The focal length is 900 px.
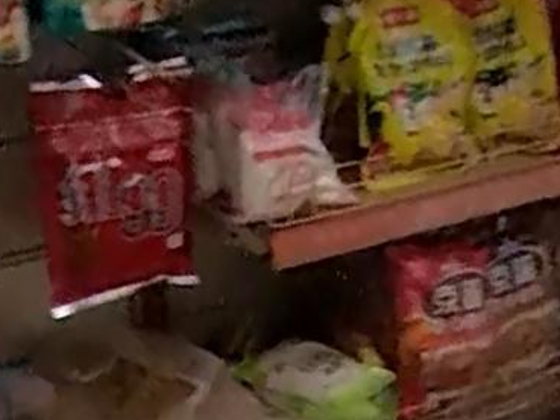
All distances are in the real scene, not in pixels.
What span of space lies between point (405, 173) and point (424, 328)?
0.698ft

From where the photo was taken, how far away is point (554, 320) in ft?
4.130

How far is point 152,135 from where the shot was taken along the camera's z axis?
2.924 feet

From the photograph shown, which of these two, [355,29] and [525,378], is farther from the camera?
[525,378]

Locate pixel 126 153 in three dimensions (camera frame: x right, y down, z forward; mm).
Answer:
(-153, -56, 890)

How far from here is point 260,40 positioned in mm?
1010

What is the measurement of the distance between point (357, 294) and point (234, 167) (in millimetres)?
285

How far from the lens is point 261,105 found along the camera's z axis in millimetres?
1023

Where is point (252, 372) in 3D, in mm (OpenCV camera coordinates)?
(-34, 203, 1120)

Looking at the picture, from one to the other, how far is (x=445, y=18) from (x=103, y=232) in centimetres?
46.1

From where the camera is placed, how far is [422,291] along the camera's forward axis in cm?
114.3

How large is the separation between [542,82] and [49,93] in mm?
622

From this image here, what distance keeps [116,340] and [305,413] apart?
0.248 meters

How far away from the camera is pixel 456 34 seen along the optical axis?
3.452 feet

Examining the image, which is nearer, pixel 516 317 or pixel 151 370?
pixel 151 370

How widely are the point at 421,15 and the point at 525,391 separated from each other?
532 mm

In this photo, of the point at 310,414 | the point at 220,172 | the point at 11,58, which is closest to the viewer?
the point at 11,58

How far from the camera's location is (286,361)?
3.691ft

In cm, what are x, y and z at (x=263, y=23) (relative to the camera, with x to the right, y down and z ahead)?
(-1.9, -20.6, 99.5)

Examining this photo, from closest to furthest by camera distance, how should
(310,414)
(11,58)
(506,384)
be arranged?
(11,58), (310,414), (506,384)

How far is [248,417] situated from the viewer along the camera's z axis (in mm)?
1077

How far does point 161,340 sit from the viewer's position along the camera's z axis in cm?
109.0

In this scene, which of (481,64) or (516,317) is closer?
(481,64)
